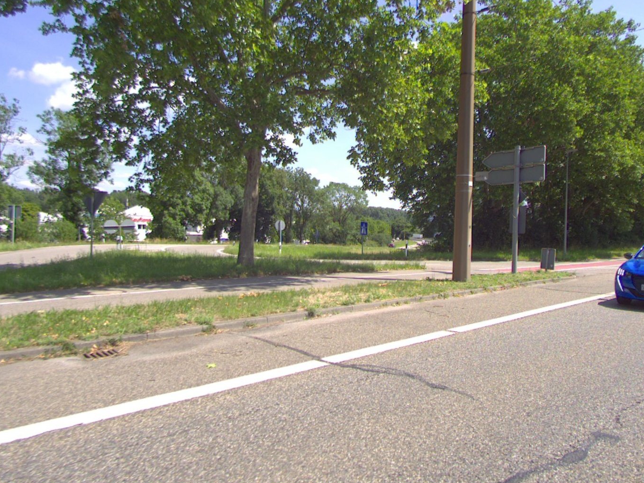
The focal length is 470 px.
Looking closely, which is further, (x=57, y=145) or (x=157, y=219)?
(x=157, y=219)

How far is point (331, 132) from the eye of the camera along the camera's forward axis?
15.8 meters

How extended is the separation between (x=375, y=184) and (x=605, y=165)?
22070 millimetres

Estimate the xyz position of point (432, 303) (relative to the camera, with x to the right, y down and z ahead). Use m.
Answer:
(2.38, 1.27, 10.15)

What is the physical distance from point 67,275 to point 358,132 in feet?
27.8

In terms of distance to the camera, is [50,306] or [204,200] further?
[204,200]

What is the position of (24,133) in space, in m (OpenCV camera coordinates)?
(-26.85, -9.37, 41.98)

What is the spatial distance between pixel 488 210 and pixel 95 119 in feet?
91.5

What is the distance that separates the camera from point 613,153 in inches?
1043

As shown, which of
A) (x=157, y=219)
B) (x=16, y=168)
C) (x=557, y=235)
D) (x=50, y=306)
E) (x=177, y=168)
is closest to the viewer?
(x=50, y=306)

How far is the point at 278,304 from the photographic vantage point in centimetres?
847

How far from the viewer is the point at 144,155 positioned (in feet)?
51.4

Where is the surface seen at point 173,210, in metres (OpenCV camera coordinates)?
(-20.54, -4.10, 64.74)

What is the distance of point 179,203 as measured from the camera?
66262 millimetres

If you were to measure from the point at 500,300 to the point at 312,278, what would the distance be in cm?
491

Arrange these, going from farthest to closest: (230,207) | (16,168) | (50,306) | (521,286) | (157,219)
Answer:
(230,207)
(157,219)
(16,168)
(521,286)
(50,306)

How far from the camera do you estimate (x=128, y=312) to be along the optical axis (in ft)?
24.4

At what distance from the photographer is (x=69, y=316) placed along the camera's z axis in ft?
22.7

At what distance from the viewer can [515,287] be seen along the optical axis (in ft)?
43.4

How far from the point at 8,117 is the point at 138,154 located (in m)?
35.0

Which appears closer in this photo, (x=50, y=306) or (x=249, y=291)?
(x=50, y=306)

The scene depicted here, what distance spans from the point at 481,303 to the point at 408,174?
2374 centimetres

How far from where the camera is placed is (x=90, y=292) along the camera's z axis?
958 cm
